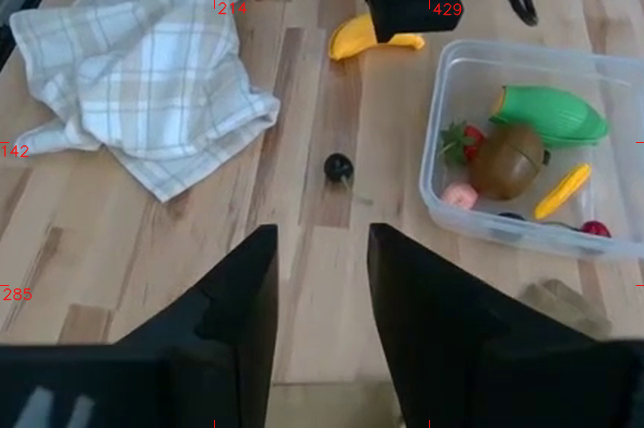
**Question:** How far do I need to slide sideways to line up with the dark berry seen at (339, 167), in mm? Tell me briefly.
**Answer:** Close to 38 millimeters to the right.

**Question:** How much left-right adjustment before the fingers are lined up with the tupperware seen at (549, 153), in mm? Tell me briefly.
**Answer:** For the tupperware seen at (549, 153): 216 millimeters to the right.

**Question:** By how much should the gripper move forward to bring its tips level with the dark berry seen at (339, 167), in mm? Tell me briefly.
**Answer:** Still 296 millimeters.

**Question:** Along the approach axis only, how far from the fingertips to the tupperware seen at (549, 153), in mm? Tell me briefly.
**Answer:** Estimated 290 millimeters.

